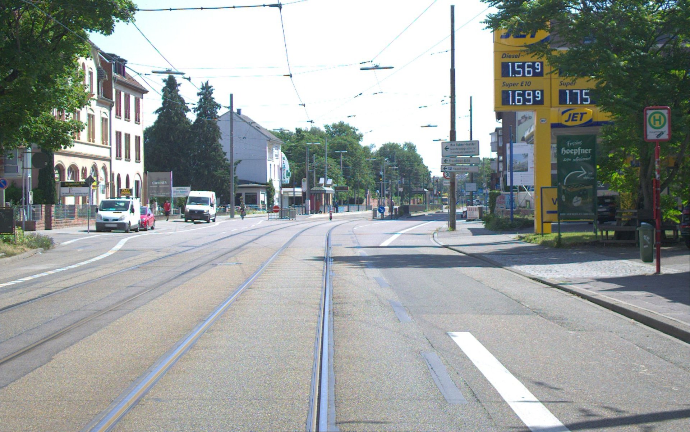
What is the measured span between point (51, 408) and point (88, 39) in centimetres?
3131

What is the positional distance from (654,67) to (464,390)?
22.9m

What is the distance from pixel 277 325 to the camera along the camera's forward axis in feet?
50.7

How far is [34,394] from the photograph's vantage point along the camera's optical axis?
10.0 m

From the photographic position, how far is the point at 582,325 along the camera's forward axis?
1553 cm

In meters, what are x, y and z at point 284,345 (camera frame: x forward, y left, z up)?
(13.28, 0.63, -1.44)

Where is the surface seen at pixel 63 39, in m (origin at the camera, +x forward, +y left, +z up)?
(40.95, 9.27, 5.68)

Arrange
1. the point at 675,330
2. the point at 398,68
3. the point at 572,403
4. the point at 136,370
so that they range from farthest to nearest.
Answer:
the point at 398,68
the point at 675,330
the point at 136,370
the point at 572,403

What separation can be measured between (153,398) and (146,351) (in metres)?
2.85

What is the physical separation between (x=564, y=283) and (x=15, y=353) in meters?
12.2

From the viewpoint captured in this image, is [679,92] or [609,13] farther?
[609,13]

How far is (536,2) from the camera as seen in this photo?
118ft

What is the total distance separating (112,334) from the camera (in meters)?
14.7

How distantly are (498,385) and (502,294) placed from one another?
391 inches

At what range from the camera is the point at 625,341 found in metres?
13.6

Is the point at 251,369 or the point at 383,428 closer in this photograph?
the point at 383,428

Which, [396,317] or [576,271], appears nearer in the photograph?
[396,317]

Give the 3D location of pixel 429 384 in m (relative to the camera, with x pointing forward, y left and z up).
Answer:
(10.43, -0.74, -1.45)

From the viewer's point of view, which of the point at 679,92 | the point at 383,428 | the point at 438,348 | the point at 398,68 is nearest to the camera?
the point at 383,428

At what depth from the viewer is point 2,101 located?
113 feet

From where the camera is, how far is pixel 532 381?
10727 mm

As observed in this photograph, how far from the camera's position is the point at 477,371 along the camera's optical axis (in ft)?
36.9

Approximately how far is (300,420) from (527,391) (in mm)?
2298
